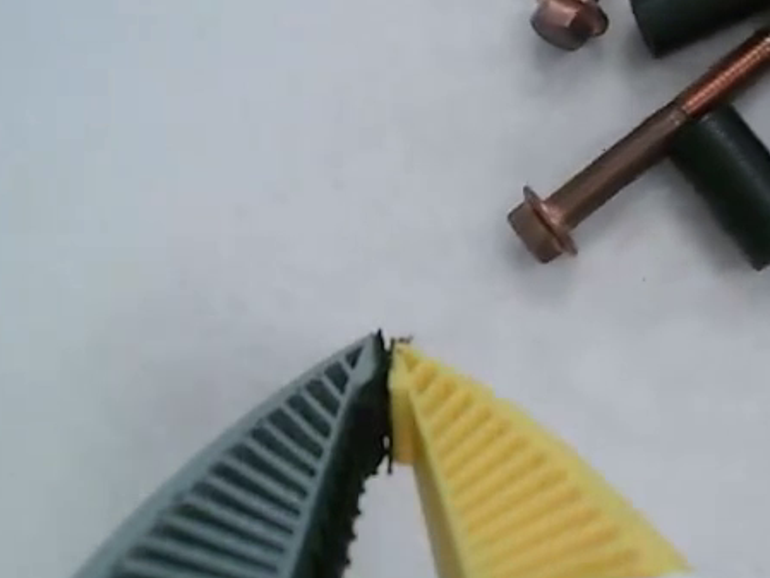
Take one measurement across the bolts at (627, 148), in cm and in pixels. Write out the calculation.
Physical span ≈ 7.1 cm
Edges: (525, 244), (740, 43)
Span in the image = √((740 − 525)² + (244 − 43)²) = 294 px
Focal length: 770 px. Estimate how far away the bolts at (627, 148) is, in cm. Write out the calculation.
Depth = focal length × physical span ÷ span in the image = 770 × 7.1 ÷ 294 = 18.6 cm
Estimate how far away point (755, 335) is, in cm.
18.1
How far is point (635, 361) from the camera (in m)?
0.190
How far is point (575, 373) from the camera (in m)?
0.195
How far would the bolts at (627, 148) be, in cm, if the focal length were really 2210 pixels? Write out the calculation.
Depth = focal length × physical span ÷ span in the image = 2210 × 7.1 ÷ 294 = 53.4 cm
